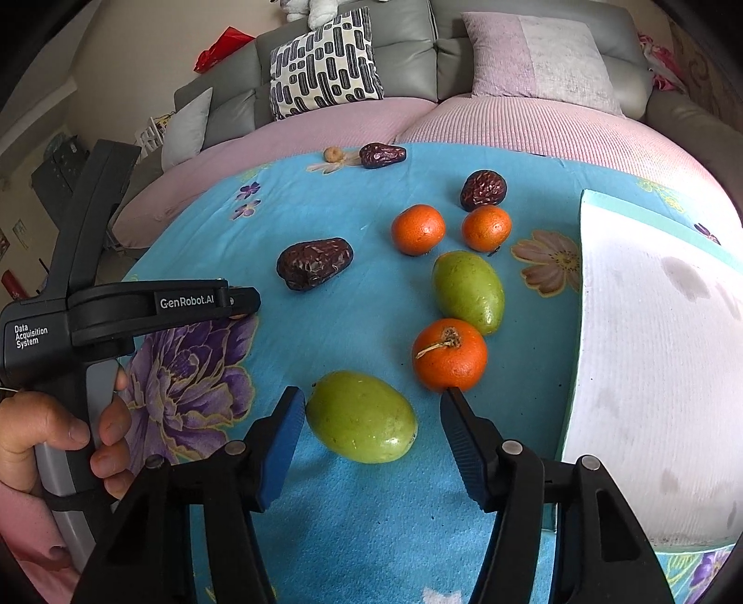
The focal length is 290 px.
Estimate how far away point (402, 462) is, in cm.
11.6
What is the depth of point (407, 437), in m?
0.11
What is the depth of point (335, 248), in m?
0.20
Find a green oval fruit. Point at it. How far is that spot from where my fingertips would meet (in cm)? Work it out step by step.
Where the fingertips would meet: pixel (372, 398), depth ≈ 12.9 cm
Green oval fruit: pixel (361, 416), depth ≈ 10.6 cm
Forward = object depth - fingertip depth = 10.6 - 12.9 = -2.3 cm
Right of the fingertips ≈ -0.4 cm
Down from the fingertips ≈ 0.1 cm
Total distance = √(forward² + right² + down²) = √((-2.3)² + (-0.4)² + 0.1²) = 2.3 cm
